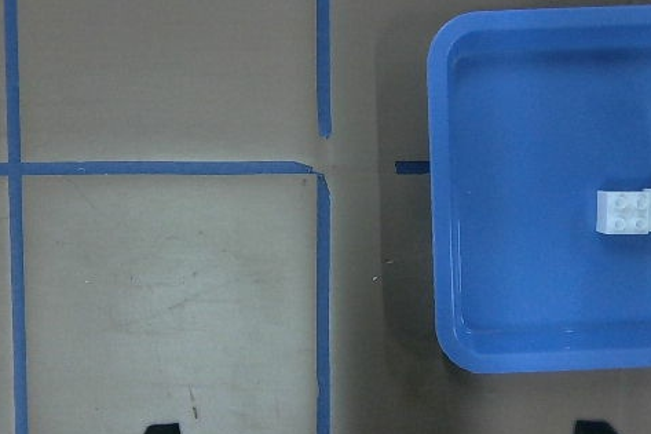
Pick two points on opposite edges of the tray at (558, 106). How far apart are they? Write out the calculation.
Actual span: about 26.5 cm
Edge pixels: (596, 8), (607, 366)
Span in pixels = sqrt((607 - 596)^2 + (366 - 8)^2) = 358 px
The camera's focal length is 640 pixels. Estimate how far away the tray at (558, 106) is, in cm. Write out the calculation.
Depth = focal length * actual span / span in pixels = 640 * 26.5 / 358 = 47.4 cm
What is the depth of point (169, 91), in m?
0.50
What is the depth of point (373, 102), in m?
0.50
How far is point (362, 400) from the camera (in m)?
0.51
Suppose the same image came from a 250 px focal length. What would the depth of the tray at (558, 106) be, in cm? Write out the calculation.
Depth = focal length * actual span / span in pixels = 250 * 26.5 / 358 = 18.5 cm
